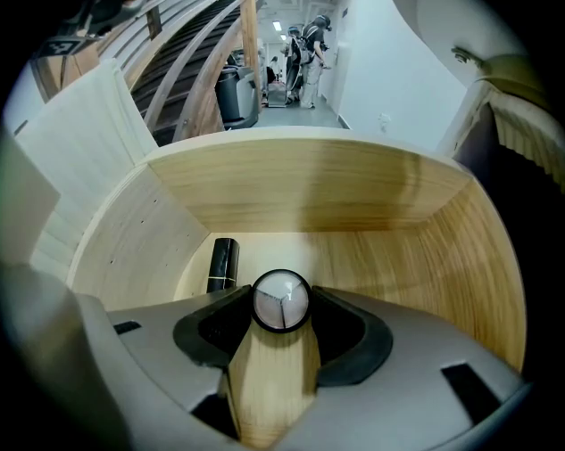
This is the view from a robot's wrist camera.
**Question:** What's the camera depth reading for the drawer seen at (319, 188)? Roughly is fine. Use a full sentence.
**Answer:** Seen from the camera, the drawer seen at (319, 188) lies at a depth of 3 inches.

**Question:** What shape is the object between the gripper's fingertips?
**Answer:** The object between the fingertips is round.

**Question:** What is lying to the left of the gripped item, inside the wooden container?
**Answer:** It is a black tube with a thin gold-coloured band.

**Question:** Looking at this photo, what's the depth of the round black-rimmed makeup compact seen at (281, 300)? Roughly is fine. Use a full sentence.
**Answer:** From the lens, the round black-rimmed makeup compact seen at (281, 300) is about 4 inches away.

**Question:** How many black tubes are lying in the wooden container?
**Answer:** There is one black tube in the wooden container.

**Question:** Let me know whether the black makeup tube seen at (221, 264) is farther from the camera than 6 inches.
**Answer:** no

